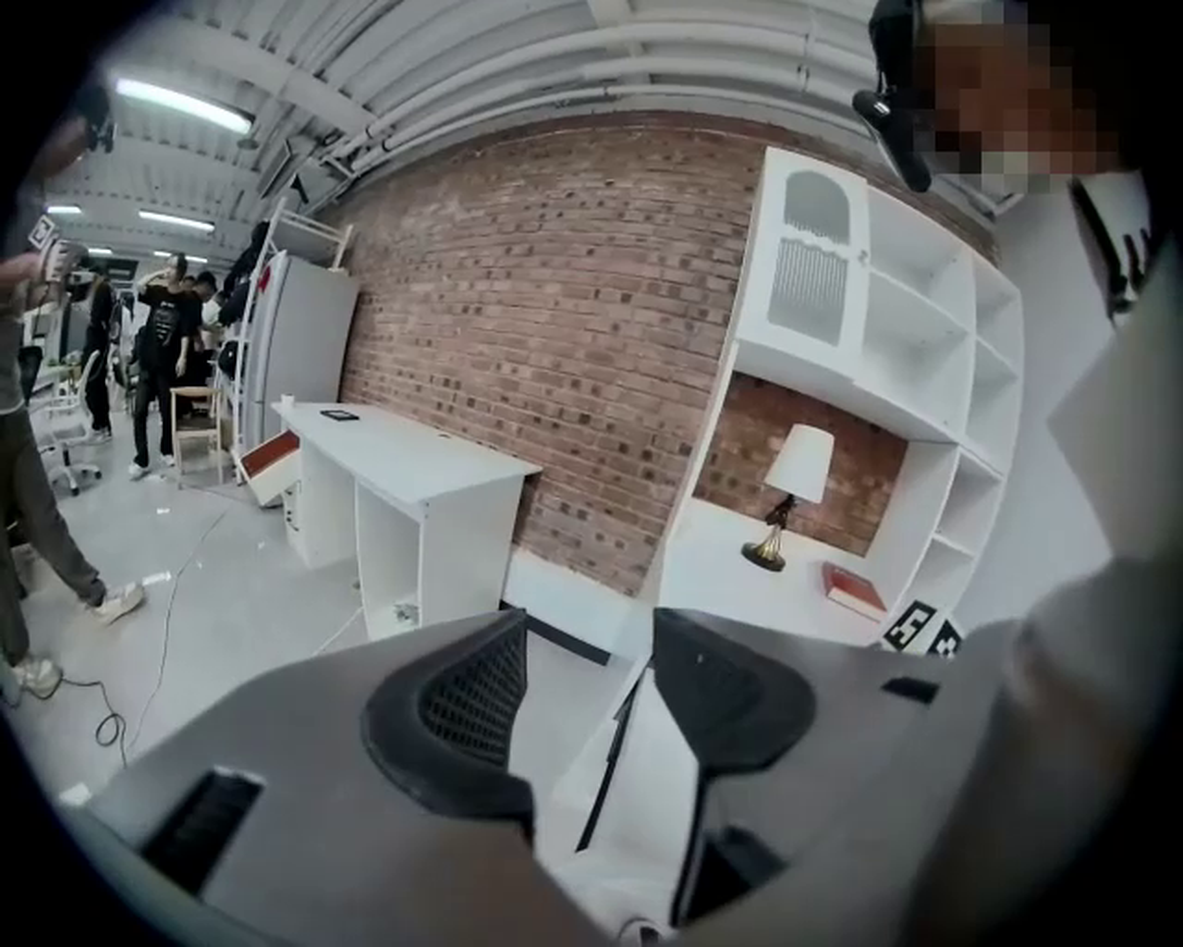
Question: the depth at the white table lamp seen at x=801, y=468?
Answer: 585 millimetres

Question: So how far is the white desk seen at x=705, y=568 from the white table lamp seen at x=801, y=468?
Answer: 343 millimetres

